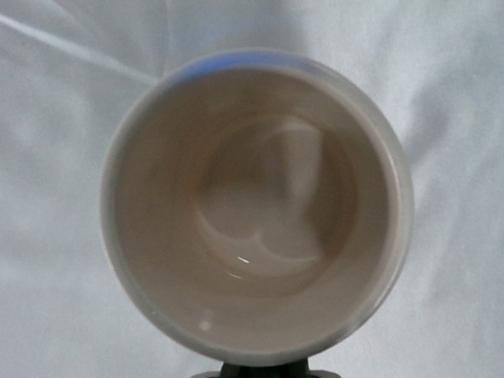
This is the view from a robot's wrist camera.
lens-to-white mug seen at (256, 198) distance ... 7.7 inches
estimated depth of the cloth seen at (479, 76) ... 9.4 inches
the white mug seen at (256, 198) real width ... 4.2 inches
